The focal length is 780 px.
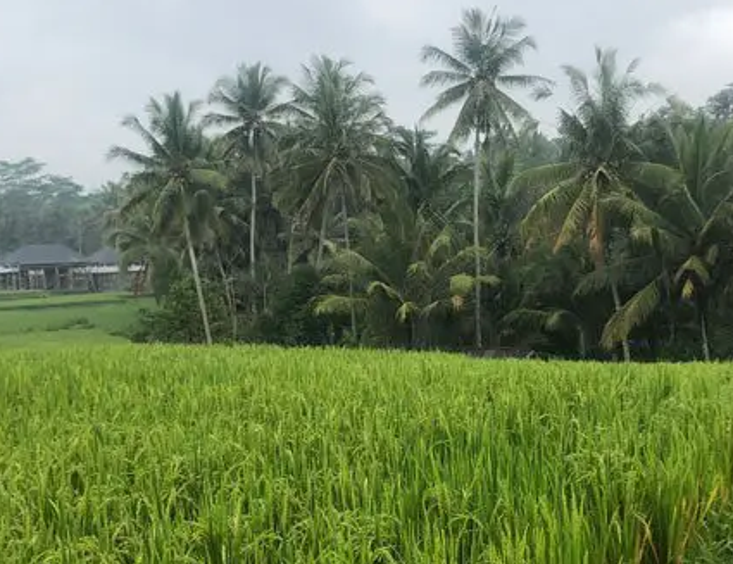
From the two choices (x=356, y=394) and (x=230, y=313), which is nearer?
(x=356, y=394)

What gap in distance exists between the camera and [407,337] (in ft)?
81.2

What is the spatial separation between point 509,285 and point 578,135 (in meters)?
5.50

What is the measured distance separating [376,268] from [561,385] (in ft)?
54.4

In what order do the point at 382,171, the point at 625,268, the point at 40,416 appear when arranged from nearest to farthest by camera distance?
1. the point at 40,416
2. the point at 625,268
3. the point at 382,171

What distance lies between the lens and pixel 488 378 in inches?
287

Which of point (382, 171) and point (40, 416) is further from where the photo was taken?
point (382, 171)

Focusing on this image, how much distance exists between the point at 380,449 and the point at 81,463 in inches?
64.8

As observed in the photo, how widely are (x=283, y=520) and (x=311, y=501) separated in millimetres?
336

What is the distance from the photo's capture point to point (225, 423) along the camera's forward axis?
529 cm

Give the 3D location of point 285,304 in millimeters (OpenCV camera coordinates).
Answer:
(-2901, 796, 27543)

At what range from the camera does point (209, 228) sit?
86.6ft

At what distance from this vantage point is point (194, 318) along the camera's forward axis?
89.6ft

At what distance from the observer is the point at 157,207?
2443 cm

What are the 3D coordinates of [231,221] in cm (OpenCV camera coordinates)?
(-521, -233, 2981)

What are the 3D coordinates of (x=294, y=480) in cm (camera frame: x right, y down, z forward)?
(-35, 94, 368)

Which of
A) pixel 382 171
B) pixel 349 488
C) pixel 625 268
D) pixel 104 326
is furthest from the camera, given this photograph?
pixel 104 326

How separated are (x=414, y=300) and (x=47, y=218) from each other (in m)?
49.6

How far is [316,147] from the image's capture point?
86.4ft

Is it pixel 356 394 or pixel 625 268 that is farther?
pixel 625 268

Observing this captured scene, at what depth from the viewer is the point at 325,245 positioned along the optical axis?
1136 inches

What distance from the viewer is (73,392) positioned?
23.6ft

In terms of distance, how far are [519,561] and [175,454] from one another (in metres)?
2.39
